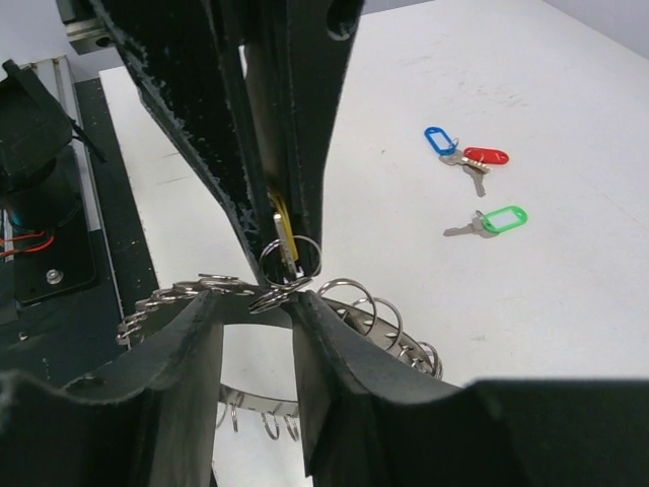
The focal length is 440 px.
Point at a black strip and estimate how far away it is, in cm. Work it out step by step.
Pixel: (122, 222)
Endpoints: (98, 199), (131, 191)
Size in pixels = √((131 − 98)² + (199 − 191)²) = 34 px
Real size ≈ 3.5 cm
Depth = focal length × real size ÷ size in pixels = 440 × 3.5 ÷ 34 = 45.3 cm
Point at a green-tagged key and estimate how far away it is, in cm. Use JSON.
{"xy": [506, 218], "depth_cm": 42.0}
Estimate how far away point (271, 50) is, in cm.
9.4
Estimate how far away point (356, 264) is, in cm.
39.4
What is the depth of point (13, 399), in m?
0.032
